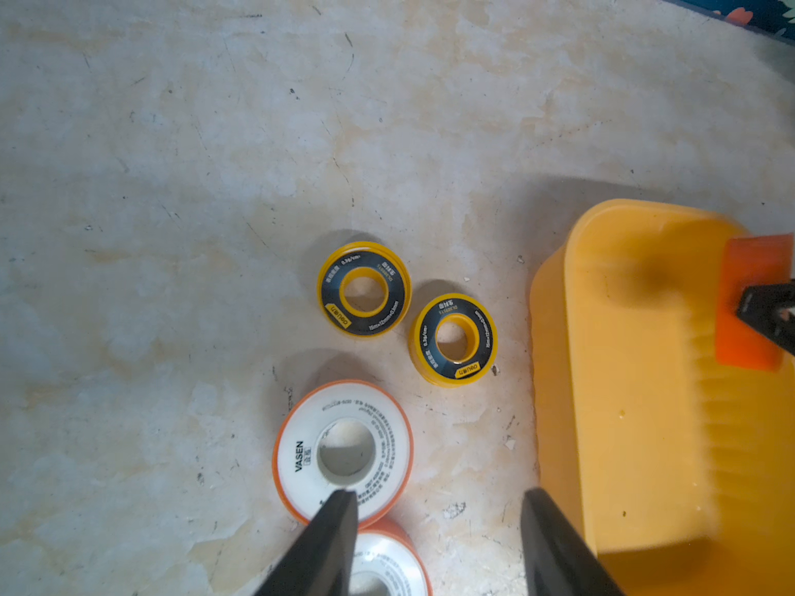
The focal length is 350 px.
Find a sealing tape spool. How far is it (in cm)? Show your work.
Pixel: (349, 410)
Opposite edges: (275, 447), (412, 458)
Apparent size = sqrt((412 - 275)^2 + (458 - 447)^2) = 137 px
True size ≈ 7.1 cm
Distance from the camera = focal length * true size / apparent size = 350 * 7.1 / 137 = 18.1 cm
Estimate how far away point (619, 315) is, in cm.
26.2
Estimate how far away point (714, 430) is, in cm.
25.2
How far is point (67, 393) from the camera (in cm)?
17.7
